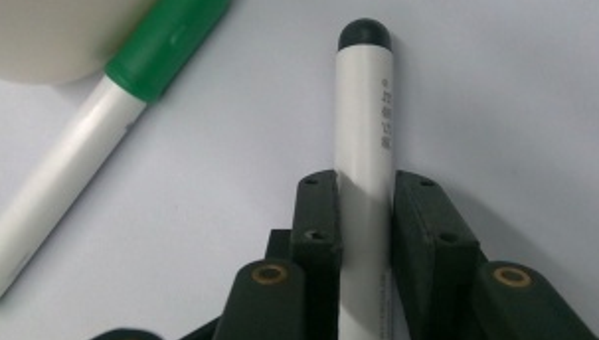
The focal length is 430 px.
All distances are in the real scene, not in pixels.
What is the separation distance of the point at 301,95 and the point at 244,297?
0.251ft

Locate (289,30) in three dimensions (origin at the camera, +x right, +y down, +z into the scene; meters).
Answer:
(-0.003, -0.042, 0.131)

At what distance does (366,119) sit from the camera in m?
0.09

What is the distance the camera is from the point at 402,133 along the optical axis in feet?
0.38

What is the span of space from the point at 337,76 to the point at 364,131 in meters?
0.02

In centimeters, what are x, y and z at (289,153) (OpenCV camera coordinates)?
(-0.3, -0.5, 12.5)

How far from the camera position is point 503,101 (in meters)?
0.11

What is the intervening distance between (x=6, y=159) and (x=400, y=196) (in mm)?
141

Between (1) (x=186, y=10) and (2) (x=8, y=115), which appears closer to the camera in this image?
(1) (x=186, y=10)

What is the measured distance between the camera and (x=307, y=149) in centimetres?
12.4

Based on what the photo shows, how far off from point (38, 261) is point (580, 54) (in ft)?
0.57

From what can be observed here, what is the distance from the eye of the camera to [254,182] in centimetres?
12.7

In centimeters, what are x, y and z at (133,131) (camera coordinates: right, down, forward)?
(-5.3, -1.2, 14.1)

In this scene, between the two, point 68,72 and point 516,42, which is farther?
point 68,72

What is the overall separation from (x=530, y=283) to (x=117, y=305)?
0.12m

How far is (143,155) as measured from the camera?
139 mm

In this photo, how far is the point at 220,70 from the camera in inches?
5.35

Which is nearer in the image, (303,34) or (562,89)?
(562,89)

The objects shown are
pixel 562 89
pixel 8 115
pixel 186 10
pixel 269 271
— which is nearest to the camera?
pixel 269 271

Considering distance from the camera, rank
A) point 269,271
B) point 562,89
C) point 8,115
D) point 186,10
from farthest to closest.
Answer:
point 8,115
point 186,10
point 562,89
point 269,271

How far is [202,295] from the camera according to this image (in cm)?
12.6

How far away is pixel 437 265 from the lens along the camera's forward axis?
0.07 m

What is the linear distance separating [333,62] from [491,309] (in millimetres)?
86
